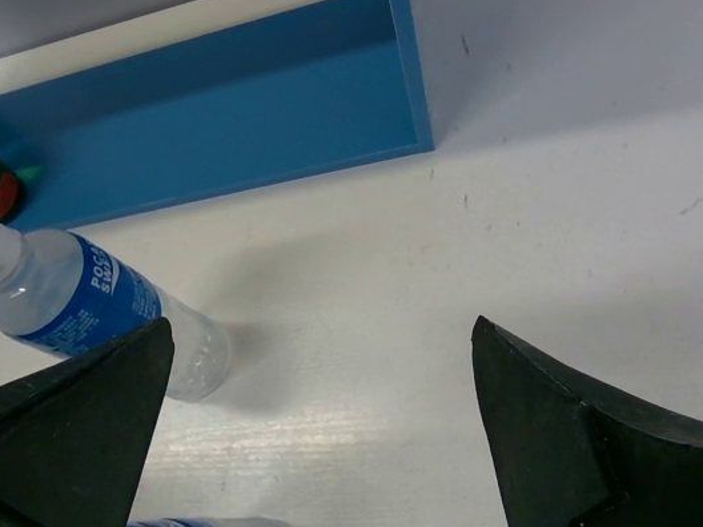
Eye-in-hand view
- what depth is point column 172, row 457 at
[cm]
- 36.9 cm
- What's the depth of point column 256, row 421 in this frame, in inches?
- 14.4 in
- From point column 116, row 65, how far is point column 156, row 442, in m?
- 0.403 m
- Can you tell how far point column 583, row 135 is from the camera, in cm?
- 39.7 cm
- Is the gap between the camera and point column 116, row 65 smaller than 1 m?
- Yes
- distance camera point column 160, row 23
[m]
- 0.572 m
